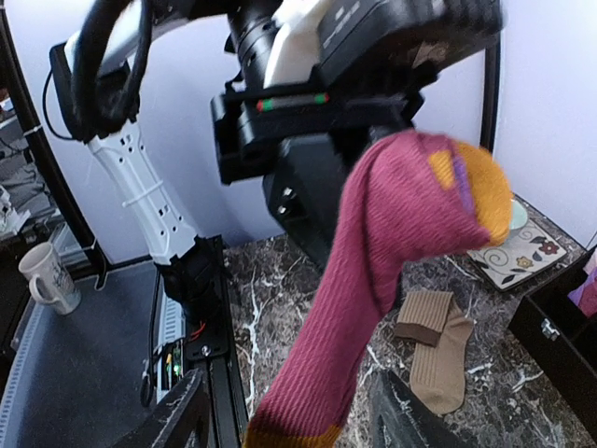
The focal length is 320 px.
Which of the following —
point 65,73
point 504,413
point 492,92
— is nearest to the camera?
point 65,73

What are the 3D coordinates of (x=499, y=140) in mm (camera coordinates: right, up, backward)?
(549, 219, -693)

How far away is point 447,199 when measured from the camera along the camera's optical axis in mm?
82

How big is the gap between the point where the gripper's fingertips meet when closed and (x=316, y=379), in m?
0.009

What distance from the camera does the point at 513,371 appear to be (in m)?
0.337

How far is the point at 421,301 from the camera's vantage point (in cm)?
45.8

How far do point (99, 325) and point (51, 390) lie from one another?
164 millimetres

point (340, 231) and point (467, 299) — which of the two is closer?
point (340, 231)

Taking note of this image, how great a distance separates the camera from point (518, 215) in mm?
505

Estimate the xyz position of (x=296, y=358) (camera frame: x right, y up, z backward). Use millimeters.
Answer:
(2, -43, -96)

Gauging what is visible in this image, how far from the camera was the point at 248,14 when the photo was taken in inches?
5.92

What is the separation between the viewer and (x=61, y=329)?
1.714 feet

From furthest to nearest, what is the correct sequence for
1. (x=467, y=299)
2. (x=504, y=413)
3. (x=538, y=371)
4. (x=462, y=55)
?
(x=467, y=299) → (x=538, y=371) → (x=504, y=413) → (x=462, y=55)

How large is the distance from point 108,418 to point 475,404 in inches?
20.29

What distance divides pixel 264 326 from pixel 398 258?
0.424m

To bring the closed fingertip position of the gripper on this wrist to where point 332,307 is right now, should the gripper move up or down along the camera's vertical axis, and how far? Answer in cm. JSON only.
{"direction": "up", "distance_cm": 2.6}

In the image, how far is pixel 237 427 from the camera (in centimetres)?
35.8

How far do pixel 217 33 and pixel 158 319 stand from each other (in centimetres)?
51.6

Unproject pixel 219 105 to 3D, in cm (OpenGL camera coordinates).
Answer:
(-2.8, 4.7, -11.9)

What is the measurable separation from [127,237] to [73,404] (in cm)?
37.5

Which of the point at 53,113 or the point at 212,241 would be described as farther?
the point at 212,241

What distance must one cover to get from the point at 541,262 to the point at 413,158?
57.4 centimetres

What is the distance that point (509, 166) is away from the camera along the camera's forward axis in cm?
68.2

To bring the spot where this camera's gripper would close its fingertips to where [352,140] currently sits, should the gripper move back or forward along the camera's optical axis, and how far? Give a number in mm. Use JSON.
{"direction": "forward", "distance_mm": 35}

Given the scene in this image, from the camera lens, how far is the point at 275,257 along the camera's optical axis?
2.032 feet

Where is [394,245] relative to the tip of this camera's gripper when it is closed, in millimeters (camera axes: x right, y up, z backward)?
(32, 46, -2)

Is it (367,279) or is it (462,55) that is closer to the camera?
(462,55)
